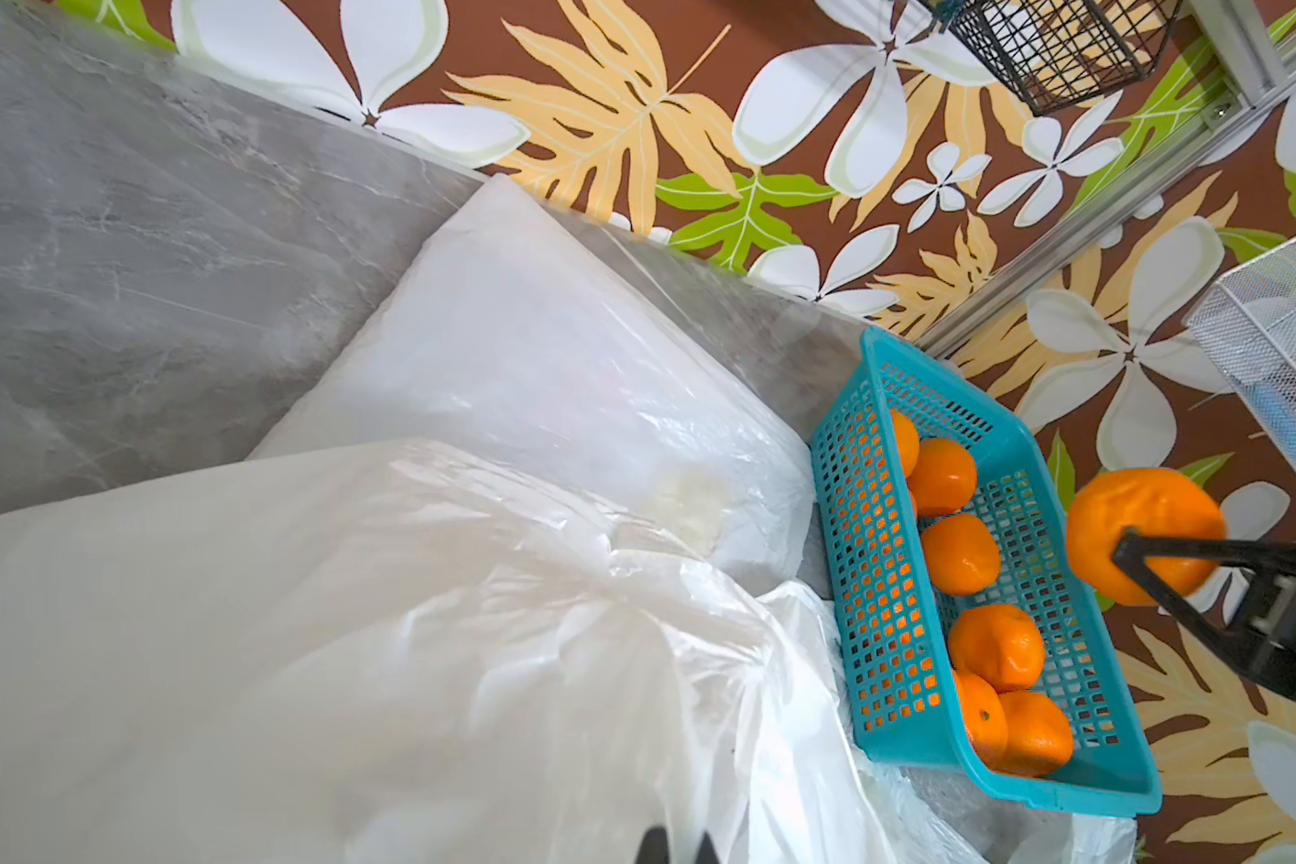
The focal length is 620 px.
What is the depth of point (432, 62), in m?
0.443
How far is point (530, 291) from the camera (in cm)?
41.9
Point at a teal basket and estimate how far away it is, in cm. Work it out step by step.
Location: (893, 615)
Endpoints: (863, 352), (1023, 804)
Apparent size = sqrt((1023 - 863)^2 + (804 - 352)^2) = 479 px
Physical size ≈ 31.5 cm
Depth = focal length * physical size / apparent size = 620 * 31.5 / 479 = 40.8 cm
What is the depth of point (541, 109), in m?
0.489
